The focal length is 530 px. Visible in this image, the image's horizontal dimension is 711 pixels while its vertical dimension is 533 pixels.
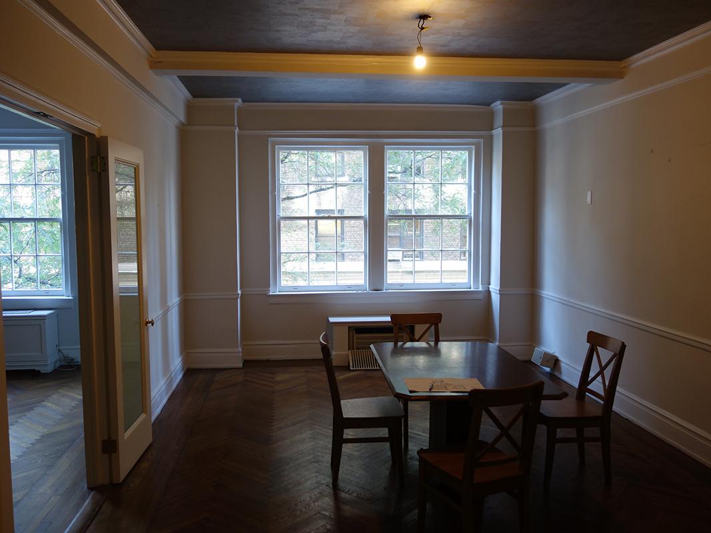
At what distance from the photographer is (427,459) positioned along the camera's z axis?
264 cm

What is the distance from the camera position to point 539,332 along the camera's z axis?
6.00m

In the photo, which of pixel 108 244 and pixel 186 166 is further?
pixel 186 166

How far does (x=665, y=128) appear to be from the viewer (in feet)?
12.9

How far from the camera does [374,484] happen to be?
3.26 meters

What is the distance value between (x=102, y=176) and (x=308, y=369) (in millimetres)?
3289

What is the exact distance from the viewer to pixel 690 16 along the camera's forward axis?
3.38 metres

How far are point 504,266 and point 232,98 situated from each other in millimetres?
3536

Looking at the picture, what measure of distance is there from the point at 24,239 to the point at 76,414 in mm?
2440

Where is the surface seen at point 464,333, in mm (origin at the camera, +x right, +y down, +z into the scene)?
(1322, 811, 6387)

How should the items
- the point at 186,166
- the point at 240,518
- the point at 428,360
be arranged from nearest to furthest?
the point at 240,518 → the point at 428,360 → the point at 186,166

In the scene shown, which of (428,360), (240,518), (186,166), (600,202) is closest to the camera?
(240,518)

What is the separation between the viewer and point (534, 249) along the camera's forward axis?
6.07 m

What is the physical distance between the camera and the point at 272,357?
20.1 ft

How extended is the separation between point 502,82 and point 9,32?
160 inches

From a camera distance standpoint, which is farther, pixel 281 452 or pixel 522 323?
pixel 522 323

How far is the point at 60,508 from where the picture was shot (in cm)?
297

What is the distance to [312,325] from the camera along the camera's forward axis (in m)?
6.13

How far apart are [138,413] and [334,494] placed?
1.49 m

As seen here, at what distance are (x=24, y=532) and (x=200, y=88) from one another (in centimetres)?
395

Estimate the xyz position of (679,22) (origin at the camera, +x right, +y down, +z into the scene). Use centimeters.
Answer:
(212, -160, 347)

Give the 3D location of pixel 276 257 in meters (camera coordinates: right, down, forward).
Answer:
(-0.92, -0.10, 6.11)

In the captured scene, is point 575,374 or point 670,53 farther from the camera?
point 575,374
